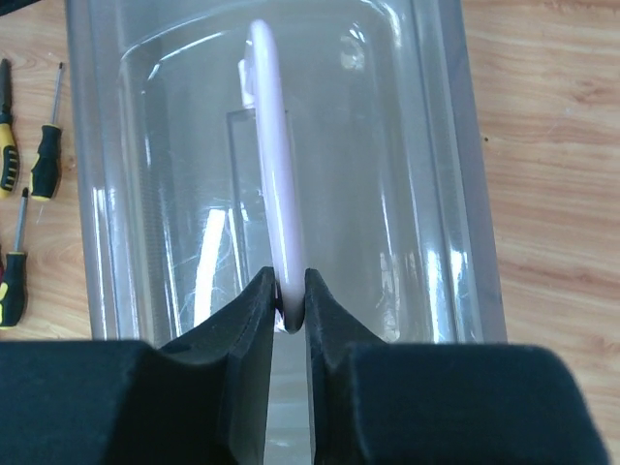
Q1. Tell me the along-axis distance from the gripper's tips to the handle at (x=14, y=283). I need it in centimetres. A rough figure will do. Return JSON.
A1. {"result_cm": 14}

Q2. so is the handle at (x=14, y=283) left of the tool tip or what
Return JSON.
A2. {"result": true}

